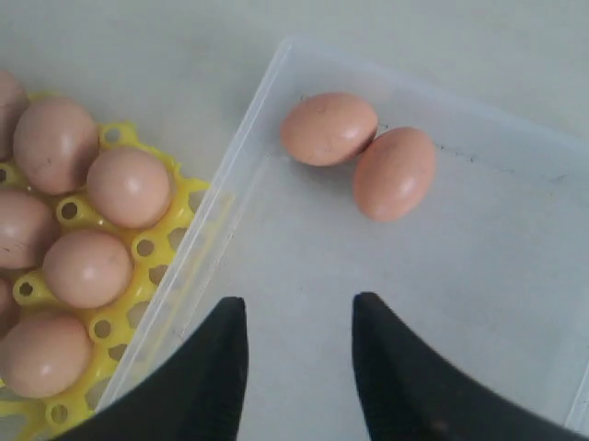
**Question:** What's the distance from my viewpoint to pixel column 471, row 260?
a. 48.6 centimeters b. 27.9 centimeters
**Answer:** b

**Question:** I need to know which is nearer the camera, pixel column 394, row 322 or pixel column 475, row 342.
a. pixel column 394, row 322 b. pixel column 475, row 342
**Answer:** a

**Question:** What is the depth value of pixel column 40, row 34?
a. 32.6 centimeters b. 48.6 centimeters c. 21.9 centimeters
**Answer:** a

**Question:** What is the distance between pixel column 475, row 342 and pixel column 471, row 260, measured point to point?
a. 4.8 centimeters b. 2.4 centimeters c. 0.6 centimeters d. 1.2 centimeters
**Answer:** a

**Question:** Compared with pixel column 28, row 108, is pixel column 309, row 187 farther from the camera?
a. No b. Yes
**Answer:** b

